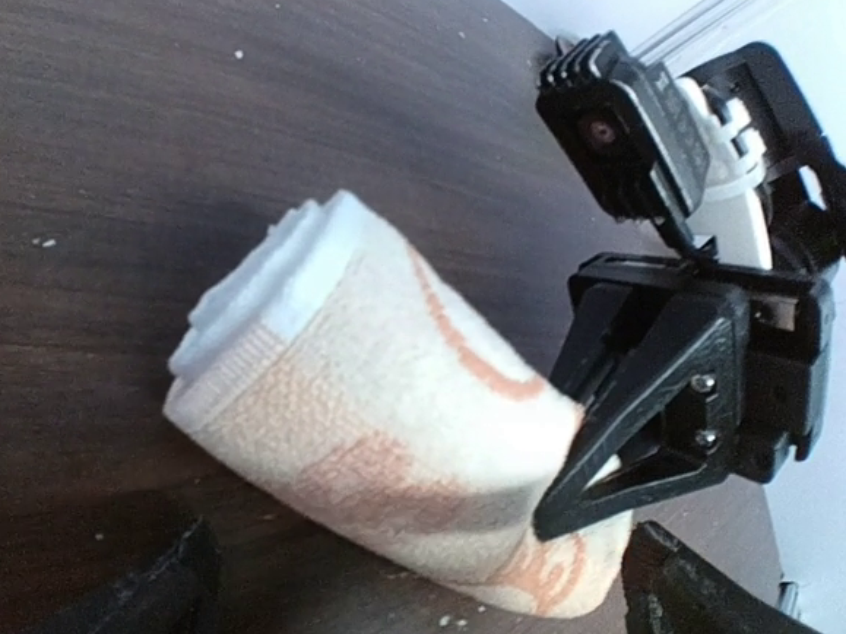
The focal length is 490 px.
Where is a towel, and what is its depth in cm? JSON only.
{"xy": [341, 379], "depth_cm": 8.6}
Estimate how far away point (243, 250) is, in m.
0.14
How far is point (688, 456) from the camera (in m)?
0.14
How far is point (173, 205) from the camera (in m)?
0.13
